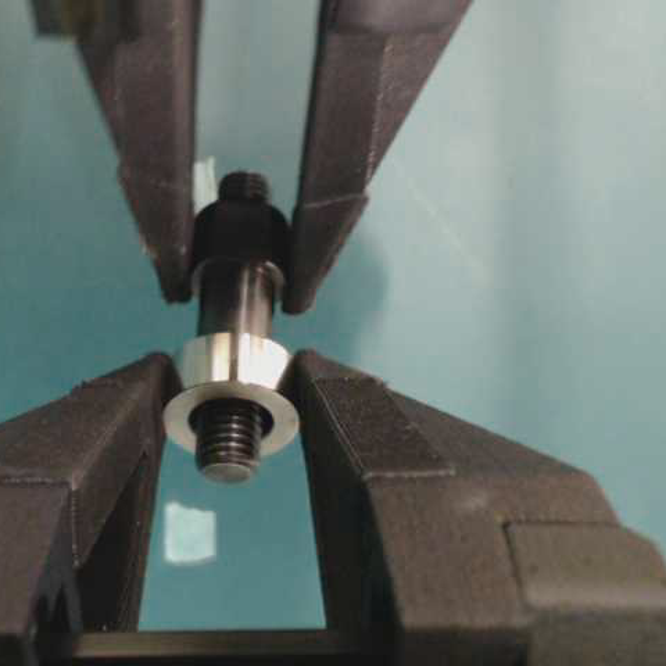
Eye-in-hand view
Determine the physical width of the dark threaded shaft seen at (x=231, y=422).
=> around 1.0 centimeters
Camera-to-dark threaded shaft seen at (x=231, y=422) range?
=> around 14.1 centimeters
